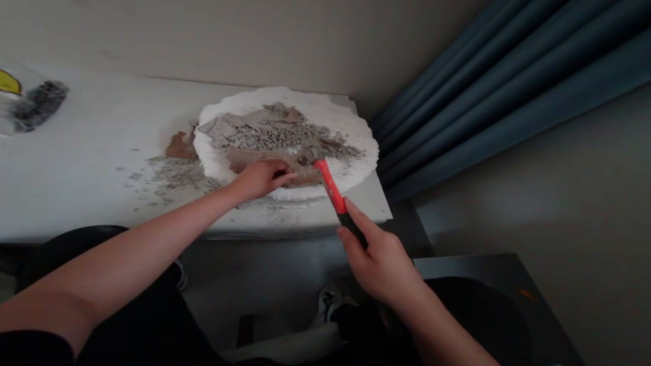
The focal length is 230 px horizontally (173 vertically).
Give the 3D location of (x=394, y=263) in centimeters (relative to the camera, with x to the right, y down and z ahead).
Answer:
(7.2, 11.2, 27.2)

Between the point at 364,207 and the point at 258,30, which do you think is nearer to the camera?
the point at 364,207

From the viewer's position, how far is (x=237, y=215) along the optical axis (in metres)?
0.515

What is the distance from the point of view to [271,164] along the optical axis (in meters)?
0.403

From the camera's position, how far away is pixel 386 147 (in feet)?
2.897

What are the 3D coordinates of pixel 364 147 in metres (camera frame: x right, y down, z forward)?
(0.096, -0.119, 0.586)

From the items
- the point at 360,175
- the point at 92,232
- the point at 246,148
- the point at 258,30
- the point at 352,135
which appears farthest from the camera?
the point at 258,30

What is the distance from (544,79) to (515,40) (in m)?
0.125

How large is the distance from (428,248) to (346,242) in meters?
0.813

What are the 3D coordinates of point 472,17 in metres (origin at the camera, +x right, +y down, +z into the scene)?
(0.340, -0.506, 0.522)

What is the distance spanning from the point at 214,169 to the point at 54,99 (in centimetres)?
52.9

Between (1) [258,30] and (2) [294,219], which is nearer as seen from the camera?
(2) [294,219]

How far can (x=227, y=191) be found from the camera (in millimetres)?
364

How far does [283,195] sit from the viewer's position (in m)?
0.458

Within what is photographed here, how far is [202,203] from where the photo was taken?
344 millimetres

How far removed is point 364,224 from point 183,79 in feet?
2.622

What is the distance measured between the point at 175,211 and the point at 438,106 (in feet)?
2.266

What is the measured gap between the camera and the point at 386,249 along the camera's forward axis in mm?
277

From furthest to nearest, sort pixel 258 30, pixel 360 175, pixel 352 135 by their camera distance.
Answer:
pixel 258 30
pixel 352 135
pixel 360 175

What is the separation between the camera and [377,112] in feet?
2.992

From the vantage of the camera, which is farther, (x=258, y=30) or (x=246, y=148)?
(x=258, y=30)

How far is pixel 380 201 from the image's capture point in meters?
0.635

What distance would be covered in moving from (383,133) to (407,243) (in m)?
0.590
